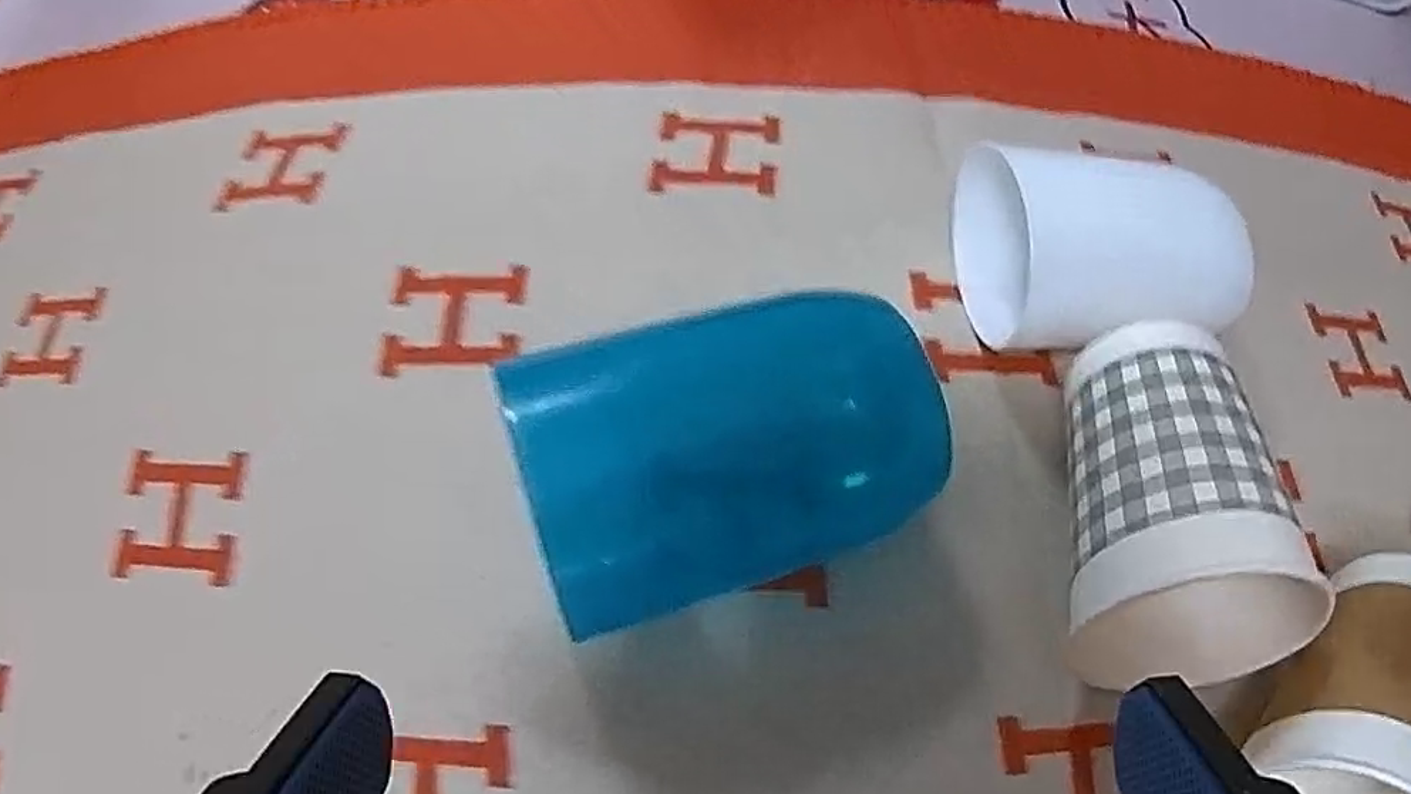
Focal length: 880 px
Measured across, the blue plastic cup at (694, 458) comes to 6.6 centimeters.
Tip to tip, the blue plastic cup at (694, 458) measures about 10.0 centimeters.
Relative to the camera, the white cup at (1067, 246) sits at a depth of 23.4 centimeters.
